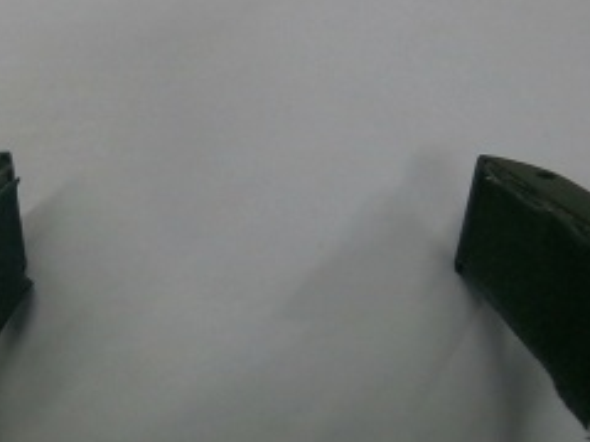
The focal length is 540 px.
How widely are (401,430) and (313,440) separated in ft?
0.05

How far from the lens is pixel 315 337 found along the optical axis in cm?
10.1

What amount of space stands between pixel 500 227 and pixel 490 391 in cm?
3.1

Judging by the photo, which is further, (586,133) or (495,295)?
(586,133)

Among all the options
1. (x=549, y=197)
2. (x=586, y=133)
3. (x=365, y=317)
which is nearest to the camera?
(x=549, y=197)

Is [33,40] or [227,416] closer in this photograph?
[227,416]

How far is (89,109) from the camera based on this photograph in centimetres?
11.0

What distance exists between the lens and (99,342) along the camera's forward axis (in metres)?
0.09

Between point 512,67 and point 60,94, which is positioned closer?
point 60,94

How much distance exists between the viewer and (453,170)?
0.12m

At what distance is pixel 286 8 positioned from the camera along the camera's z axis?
12.8cm

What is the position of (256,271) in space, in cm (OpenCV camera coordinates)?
(-0.8, 1.0, 10.4)

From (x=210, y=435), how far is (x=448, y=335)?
4.6 centimetres

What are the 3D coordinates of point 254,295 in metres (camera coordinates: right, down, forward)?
(-0.008, 0.014, 0.102)

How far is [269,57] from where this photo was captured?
0.402 ft

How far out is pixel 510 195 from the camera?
87 mm

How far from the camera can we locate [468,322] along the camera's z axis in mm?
99

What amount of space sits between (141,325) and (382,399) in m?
0.04

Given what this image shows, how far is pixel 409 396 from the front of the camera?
3.97 inches

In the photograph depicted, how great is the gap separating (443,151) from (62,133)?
8.2 centimetres

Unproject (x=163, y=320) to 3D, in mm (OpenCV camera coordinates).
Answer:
(-24, 18, 97)

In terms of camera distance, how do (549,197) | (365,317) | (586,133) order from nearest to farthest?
(549,197), (365,317), (586,133)

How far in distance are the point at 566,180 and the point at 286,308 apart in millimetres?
50
